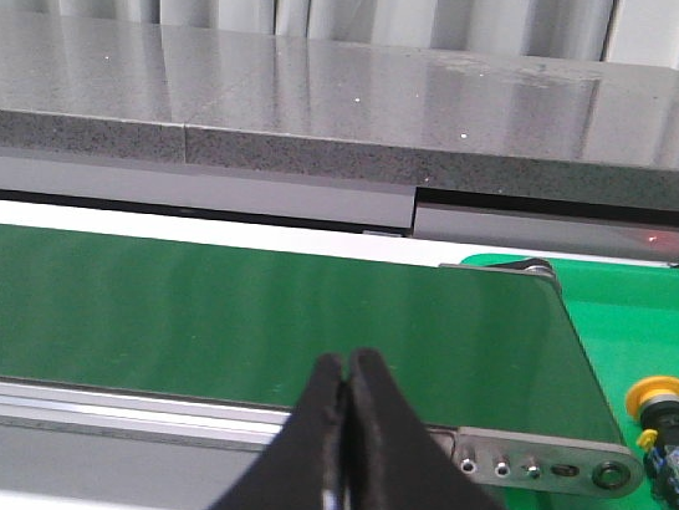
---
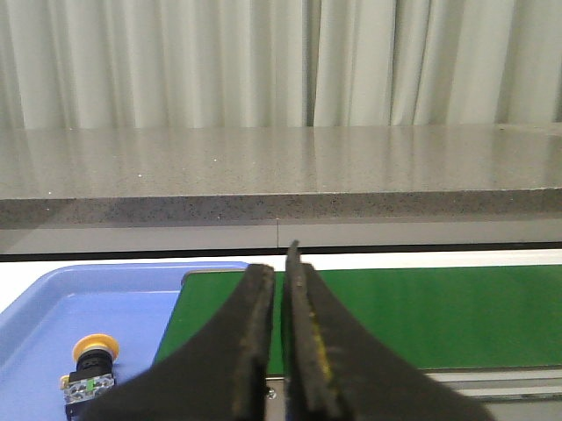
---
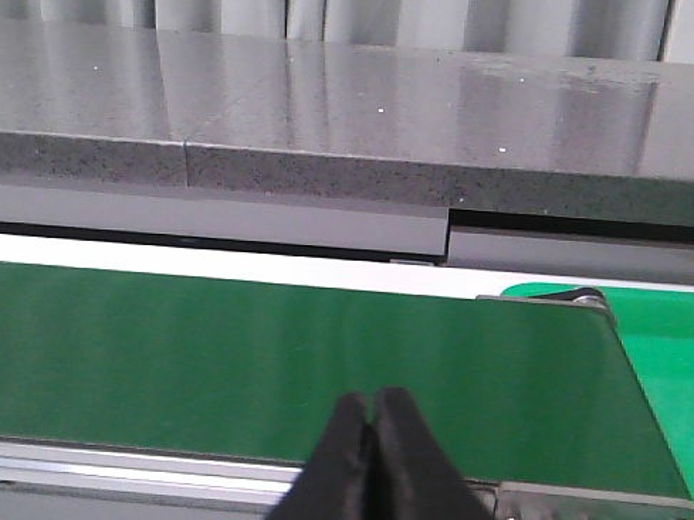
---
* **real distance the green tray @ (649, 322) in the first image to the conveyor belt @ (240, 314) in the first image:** 12.3 in
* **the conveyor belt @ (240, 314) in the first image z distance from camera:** 13.2 in
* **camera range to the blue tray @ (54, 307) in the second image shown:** 19.7 in
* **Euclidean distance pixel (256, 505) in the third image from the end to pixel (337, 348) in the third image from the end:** 9.7 in
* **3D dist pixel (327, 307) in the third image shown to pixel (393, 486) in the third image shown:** 11.6 in
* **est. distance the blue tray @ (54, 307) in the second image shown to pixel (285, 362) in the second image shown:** 19.0 in
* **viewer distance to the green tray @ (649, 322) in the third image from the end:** 18.0 in
